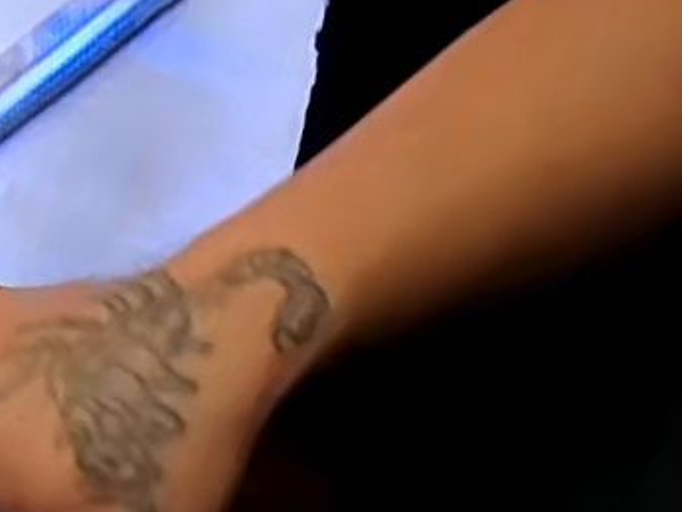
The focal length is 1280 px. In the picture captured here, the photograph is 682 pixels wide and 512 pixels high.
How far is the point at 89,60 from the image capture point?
50.6 cm

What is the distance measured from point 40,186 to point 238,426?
19.6 centimetres

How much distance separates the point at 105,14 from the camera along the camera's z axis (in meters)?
0.513

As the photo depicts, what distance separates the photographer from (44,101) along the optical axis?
500 millimetres

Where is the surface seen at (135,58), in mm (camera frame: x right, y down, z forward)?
(-82, -79, 510)

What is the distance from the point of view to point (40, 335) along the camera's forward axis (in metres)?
0.337

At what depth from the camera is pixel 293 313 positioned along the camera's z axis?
13.37 inches

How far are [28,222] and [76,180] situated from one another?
0.025 m

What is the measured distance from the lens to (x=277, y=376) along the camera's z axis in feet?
1.116

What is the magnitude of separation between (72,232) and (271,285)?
17.5 centimetres

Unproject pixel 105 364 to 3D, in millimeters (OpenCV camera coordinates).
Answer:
(-61, 28, 328)

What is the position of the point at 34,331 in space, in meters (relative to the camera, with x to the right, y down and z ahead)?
(-0.083, 0.020, 0.338)

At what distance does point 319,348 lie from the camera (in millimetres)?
346

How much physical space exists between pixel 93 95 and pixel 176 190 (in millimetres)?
50

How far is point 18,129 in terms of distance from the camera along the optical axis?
497 mm

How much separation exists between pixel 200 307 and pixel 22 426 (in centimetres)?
5.6

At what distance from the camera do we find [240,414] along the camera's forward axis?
334mm
